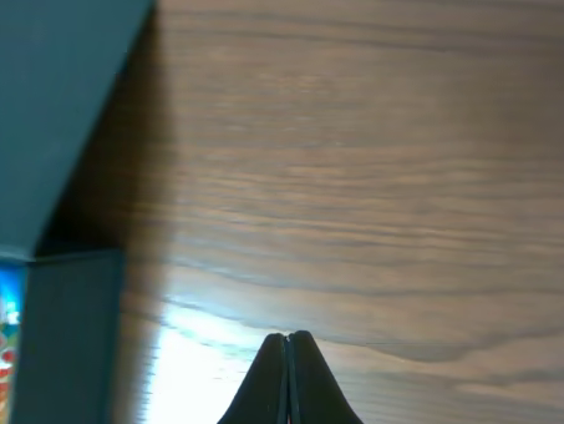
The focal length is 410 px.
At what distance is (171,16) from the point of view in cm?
25.7

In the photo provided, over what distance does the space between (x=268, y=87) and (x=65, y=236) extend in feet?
0.541

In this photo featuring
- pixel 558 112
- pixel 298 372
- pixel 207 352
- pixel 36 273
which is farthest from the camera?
pixel 207 352

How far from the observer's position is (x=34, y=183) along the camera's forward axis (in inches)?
7.79

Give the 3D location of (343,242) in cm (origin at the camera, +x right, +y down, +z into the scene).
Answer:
(3.6, 1.8, 23.8)

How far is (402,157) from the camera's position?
232mm

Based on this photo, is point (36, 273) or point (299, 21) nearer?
point (36, 273)

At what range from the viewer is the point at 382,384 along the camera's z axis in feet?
0.766

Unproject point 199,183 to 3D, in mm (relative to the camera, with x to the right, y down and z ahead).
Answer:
(-51, -17, 253)

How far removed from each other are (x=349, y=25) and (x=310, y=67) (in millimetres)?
33

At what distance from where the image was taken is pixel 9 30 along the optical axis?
0.835ft

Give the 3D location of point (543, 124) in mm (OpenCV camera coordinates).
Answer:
(143, -48, 219)

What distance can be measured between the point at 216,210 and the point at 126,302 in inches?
3.36

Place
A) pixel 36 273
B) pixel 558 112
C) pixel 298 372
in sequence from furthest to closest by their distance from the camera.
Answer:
pixel 558 112, pixel 36 273, pixel 298 372

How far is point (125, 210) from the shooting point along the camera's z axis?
26.2 cm

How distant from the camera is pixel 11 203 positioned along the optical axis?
7.63 inches

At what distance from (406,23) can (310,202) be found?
0.117 meters

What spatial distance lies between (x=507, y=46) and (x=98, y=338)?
0.961 feet

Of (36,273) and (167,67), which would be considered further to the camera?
(167,67)

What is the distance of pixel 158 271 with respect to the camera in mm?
257

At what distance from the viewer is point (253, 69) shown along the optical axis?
247 mm

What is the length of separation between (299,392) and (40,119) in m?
0.217

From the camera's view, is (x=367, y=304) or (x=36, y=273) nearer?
(x=36, y=273)
